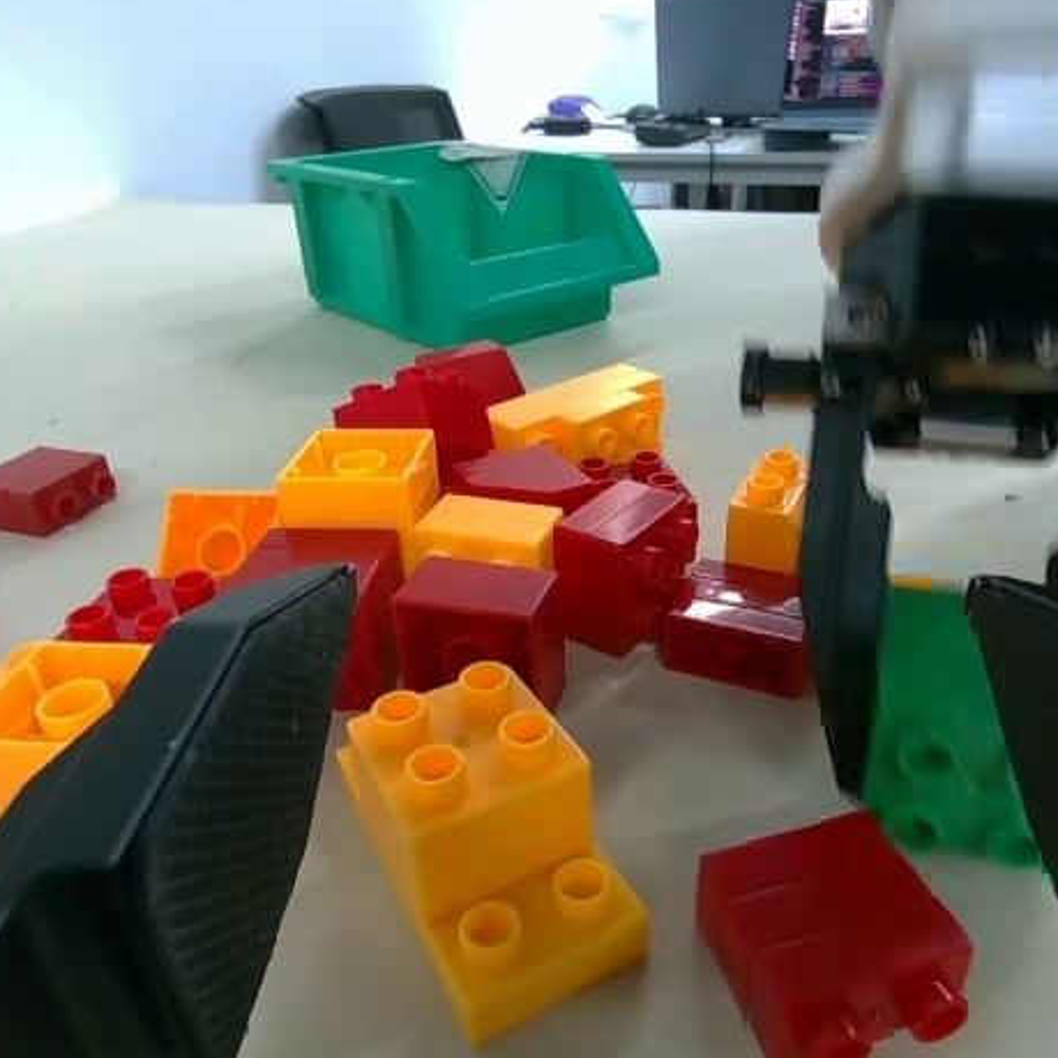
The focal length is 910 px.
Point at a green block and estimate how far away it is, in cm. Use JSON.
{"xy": [939, 777], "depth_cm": 14.3}
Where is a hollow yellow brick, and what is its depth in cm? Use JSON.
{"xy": [766, 512], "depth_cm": 21.4}
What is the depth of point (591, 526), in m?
0.20
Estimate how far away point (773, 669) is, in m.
0.19
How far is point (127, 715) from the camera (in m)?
0.07
